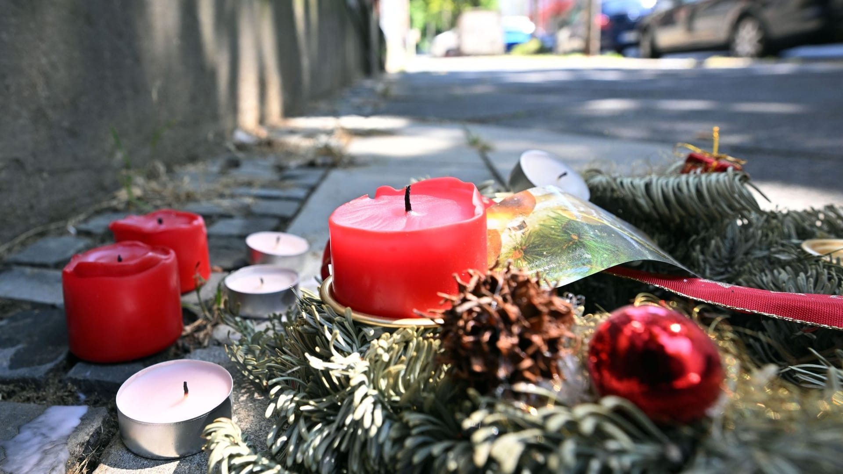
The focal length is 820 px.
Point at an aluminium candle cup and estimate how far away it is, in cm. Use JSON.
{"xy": [171, 431], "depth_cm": 29.6}
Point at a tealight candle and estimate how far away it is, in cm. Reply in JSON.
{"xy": [172, 407], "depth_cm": 31.2}
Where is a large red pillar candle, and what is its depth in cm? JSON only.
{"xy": [407, 245], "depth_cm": 27.0}
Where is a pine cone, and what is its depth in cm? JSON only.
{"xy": [504, 331], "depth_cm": 23.4}
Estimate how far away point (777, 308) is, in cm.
29.5
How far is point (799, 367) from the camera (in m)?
0.29
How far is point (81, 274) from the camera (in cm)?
35.7
